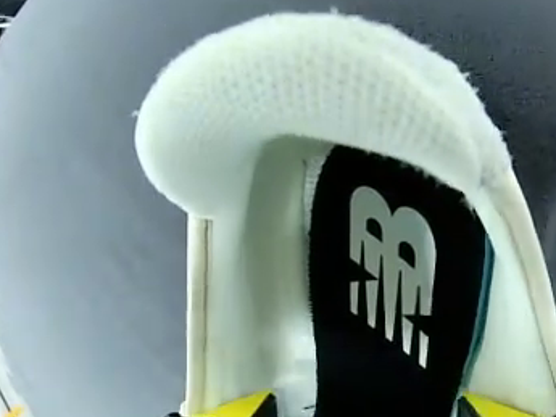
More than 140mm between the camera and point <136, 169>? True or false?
True.

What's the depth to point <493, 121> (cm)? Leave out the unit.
11.7

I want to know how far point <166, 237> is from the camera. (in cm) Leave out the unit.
19.3

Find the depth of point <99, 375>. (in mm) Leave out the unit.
266

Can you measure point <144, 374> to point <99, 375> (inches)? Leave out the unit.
3.2

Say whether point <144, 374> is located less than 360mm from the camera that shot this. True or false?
True.

